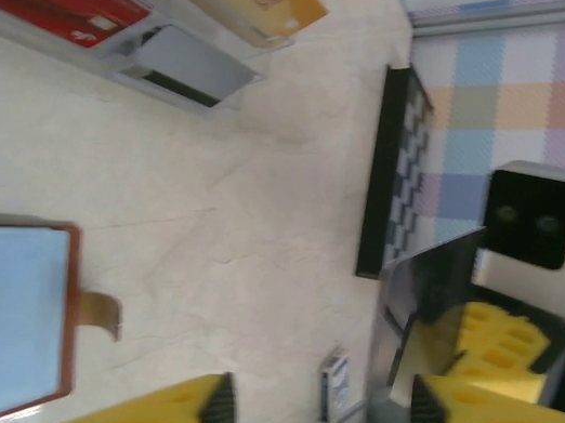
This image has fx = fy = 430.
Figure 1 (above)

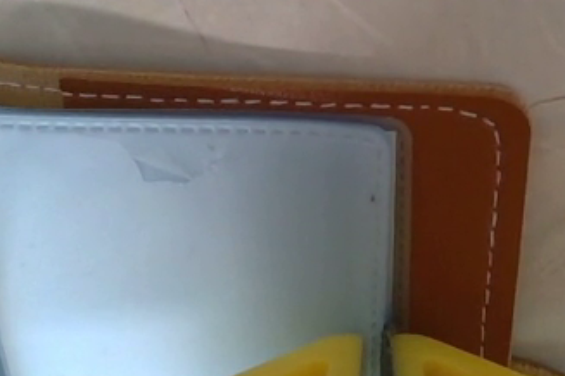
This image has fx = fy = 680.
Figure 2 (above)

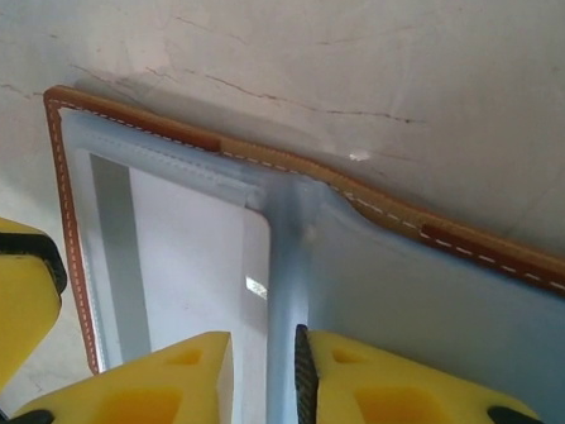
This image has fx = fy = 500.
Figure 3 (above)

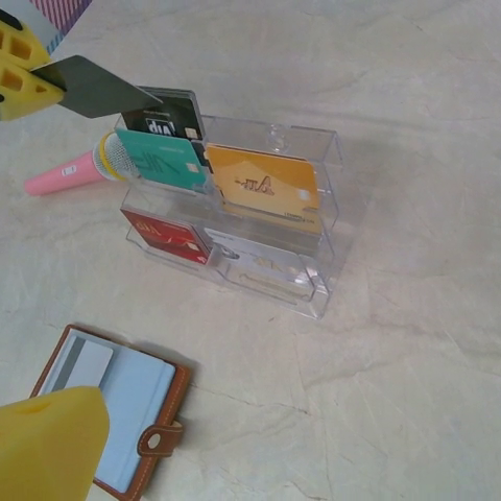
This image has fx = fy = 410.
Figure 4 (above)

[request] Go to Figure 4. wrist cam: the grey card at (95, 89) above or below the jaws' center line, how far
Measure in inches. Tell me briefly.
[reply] Just 2.0 in up.
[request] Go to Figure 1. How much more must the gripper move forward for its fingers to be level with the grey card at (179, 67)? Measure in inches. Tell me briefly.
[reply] 9.0 in in the pointing direction.
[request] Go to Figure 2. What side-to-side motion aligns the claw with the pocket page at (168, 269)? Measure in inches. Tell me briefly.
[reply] 1.1 in to the left.
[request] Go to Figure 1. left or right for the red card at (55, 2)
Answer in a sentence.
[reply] I'm going with left.
